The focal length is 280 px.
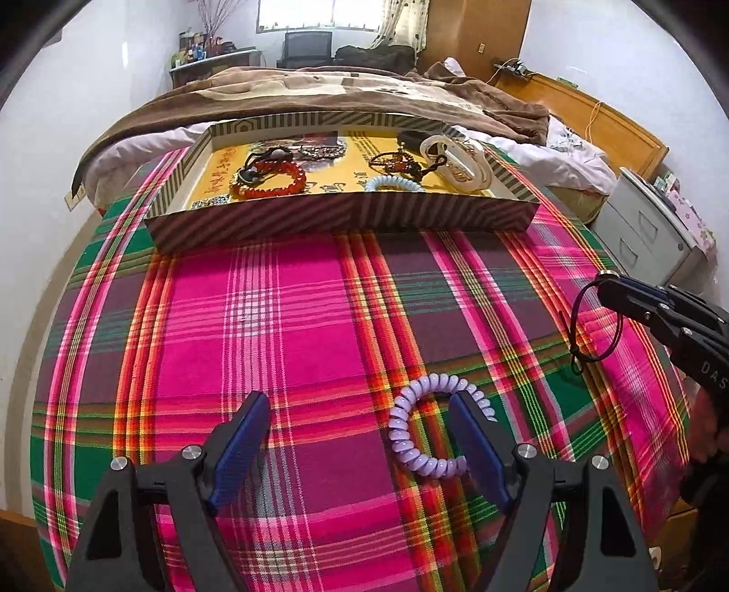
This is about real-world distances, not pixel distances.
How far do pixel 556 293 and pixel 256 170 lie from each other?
0.284 metres

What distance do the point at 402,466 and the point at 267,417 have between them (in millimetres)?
63

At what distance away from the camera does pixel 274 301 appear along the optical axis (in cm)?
15.5

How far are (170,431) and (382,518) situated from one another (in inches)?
4.16

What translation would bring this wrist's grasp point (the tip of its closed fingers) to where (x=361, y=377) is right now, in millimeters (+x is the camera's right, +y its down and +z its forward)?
(0, -6, 4)

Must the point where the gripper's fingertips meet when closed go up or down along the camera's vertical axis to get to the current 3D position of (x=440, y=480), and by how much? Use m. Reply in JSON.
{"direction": "down", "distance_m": 0.038}

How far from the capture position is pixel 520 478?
63mm

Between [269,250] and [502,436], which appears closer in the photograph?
[502,436]

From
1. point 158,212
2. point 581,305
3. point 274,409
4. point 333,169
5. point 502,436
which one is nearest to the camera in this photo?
point 502,436

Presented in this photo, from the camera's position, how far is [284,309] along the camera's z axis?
0.152 metres

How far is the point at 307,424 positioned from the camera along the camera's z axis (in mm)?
118

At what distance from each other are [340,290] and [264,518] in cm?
12.7

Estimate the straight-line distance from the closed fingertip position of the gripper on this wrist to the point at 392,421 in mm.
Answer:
22

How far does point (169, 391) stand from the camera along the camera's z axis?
0.379 ft

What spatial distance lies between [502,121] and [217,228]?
1.235 metres

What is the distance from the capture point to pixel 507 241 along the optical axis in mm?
216

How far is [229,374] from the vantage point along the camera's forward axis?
127mm

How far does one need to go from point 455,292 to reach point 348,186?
0.134 metres

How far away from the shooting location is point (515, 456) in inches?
2.75

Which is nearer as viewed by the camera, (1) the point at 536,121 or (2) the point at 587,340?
(2) the point at 587,340

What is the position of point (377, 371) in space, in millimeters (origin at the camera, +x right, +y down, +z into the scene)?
(8, 26, 137)

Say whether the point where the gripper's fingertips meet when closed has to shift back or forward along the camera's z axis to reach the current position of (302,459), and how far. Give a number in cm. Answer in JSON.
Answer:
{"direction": "back", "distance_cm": 2.2}

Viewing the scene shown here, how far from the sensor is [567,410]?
13.0cm

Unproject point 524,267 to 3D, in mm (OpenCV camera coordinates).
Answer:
(134, -42, 199)

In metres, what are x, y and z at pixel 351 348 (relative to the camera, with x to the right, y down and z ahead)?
(-0.005, 0.015, 0.143)

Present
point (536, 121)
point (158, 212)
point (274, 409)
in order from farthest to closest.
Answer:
point (536, 121) → point (158, 212) → point (274, 409)
